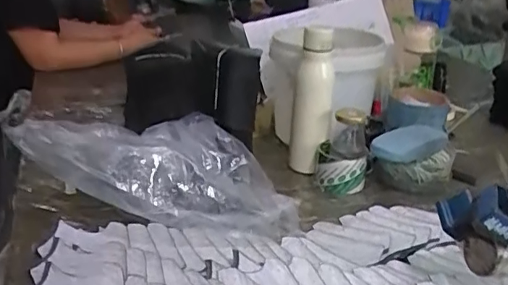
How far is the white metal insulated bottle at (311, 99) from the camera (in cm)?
85.0
